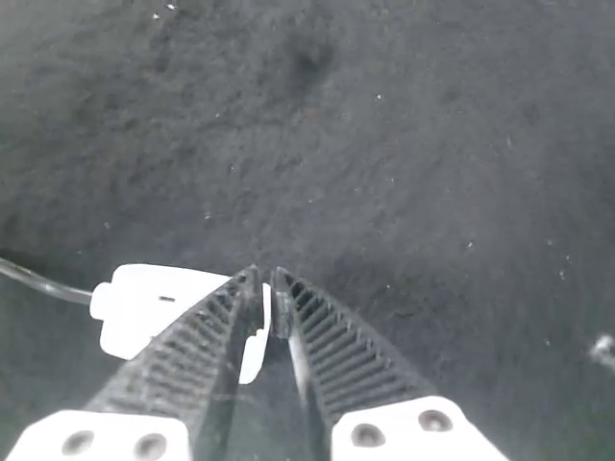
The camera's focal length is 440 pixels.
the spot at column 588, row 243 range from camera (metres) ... 0.150
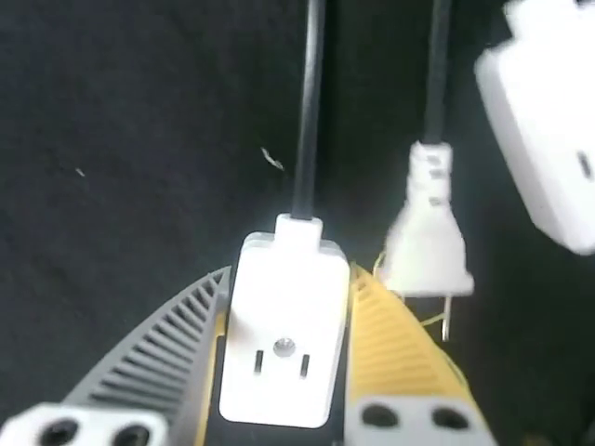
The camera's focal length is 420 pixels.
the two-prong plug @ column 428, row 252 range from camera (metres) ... 0.102
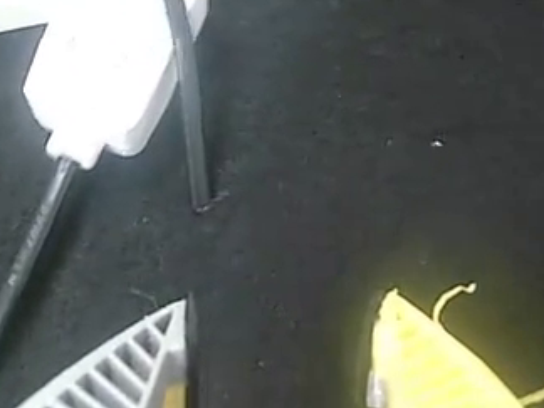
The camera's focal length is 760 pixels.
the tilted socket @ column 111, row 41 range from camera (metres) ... 0.173
